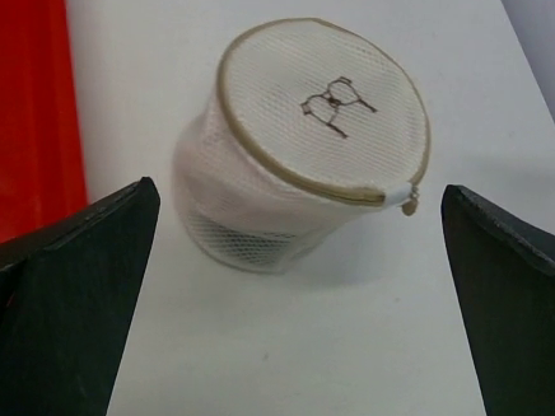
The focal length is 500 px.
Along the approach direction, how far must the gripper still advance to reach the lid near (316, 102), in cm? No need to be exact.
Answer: Looks like 15 centimeters.
